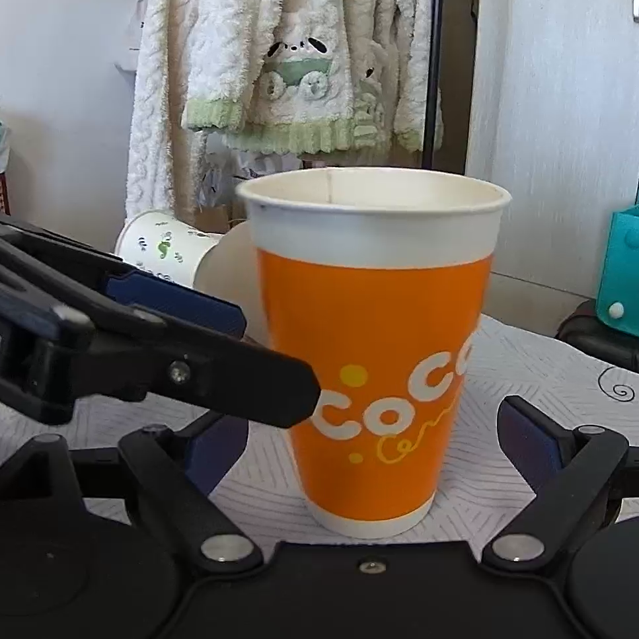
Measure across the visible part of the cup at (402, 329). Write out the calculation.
True span ≈ 12.7 cm
Opposite edges: (368, 168), (436, 487)
Span in pixels = sqrt((436 - 368)^2 + (487 - 168)^2) = 326 px
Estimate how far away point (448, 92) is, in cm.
107.3
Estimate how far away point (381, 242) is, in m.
0.128
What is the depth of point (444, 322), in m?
0.144
